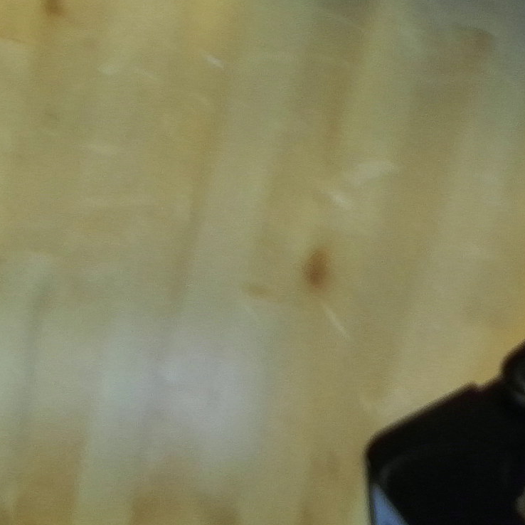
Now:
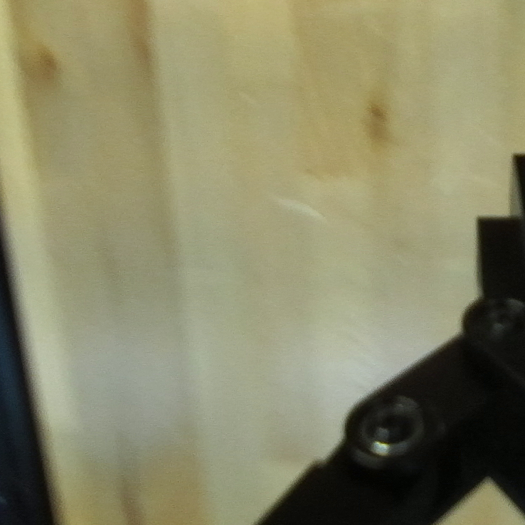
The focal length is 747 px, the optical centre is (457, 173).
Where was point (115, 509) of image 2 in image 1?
out of view
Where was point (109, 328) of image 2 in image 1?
out of view
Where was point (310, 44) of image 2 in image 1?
out of view
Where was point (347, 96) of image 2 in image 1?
out of view
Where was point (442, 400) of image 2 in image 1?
on the gripper
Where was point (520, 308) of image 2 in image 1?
on the gripper
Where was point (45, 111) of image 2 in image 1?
out of view
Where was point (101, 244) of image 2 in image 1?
out of view
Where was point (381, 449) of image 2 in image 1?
on the gripper
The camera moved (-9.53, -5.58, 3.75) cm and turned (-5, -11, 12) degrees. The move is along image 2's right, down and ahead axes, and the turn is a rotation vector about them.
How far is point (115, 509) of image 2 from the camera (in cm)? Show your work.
Match in image 1: out of view, so can't triangulate
Depth by eye ≈ 36.6 cm
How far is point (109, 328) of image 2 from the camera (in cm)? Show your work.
Match in image 1: out of view, so can't triangulate
Depth by eye ≈ 34.0 cm
